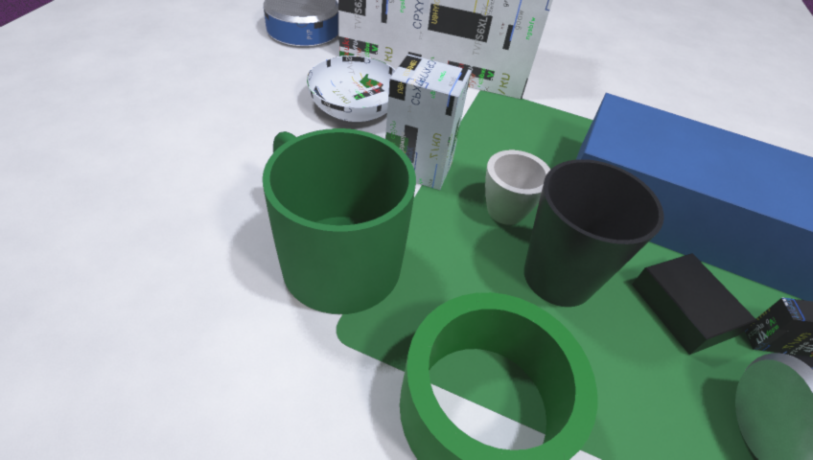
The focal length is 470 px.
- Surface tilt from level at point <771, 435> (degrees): 90
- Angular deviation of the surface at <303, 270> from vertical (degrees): 1
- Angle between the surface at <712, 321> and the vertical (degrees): 90
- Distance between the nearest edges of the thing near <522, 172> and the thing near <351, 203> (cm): 7
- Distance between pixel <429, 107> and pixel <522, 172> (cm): 9
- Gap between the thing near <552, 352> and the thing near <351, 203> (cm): 4
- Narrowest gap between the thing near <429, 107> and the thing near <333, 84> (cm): 3
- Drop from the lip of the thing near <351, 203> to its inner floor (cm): 8
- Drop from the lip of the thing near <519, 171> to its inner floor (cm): 4
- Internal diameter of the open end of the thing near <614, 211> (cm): 7
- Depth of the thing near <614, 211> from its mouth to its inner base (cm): 8
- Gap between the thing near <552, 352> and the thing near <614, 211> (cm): 4
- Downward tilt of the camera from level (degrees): 48
